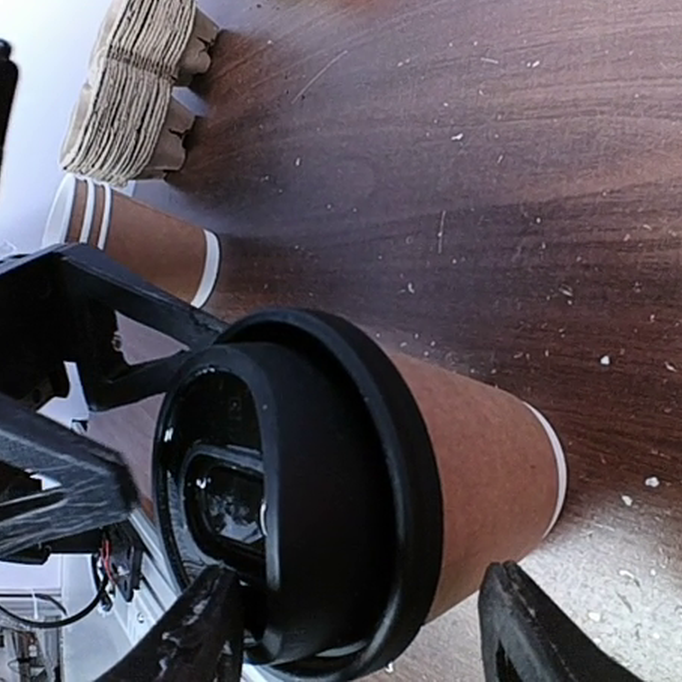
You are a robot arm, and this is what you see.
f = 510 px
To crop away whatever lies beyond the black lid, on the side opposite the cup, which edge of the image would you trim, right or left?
right
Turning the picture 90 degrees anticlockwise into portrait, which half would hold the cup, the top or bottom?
bottom
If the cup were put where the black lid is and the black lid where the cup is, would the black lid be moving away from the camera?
yes
